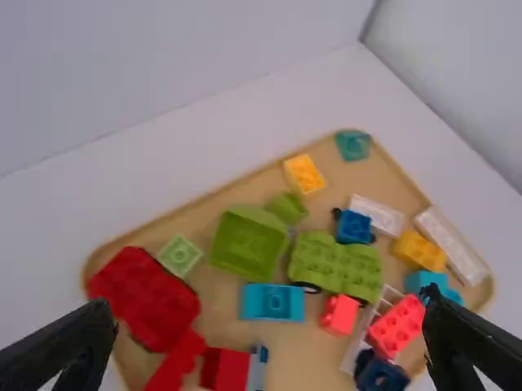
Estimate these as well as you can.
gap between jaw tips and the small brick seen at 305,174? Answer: 28.4 centimeters.
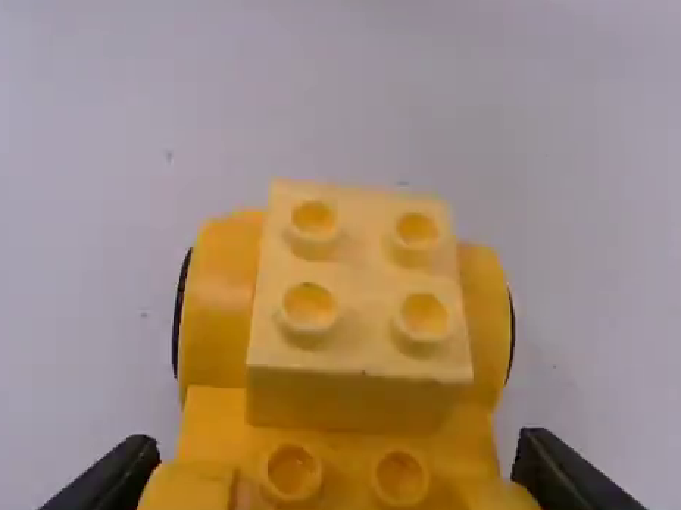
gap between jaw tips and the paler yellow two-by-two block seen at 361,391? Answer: 1.8 centimeters.
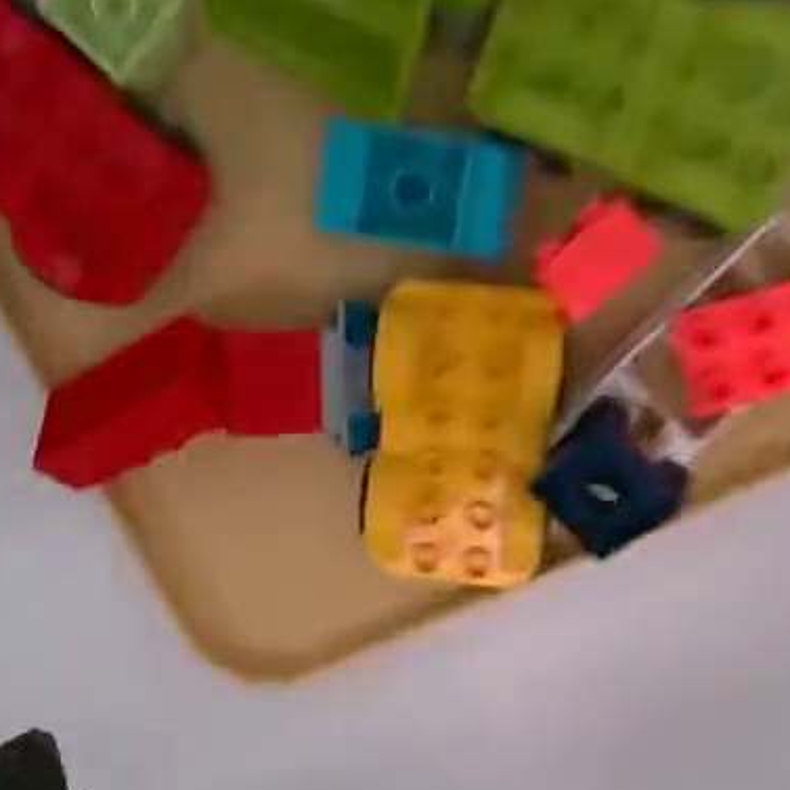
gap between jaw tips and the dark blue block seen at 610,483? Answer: 15.0 centimeters.
